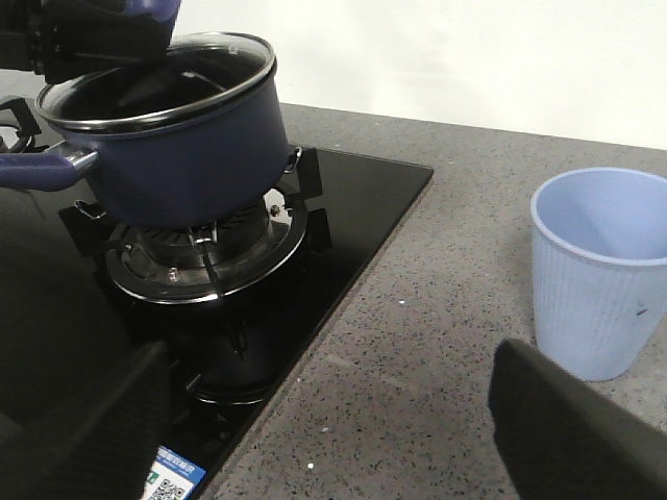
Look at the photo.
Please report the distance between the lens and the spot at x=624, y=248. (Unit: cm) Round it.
31 cm
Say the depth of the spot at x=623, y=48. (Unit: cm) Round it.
46 cm
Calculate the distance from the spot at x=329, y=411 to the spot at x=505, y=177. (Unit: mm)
295 mm
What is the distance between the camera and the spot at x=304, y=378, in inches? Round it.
13 in
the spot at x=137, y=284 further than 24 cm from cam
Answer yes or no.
yes
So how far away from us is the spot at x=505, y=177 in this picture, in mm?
496 mm
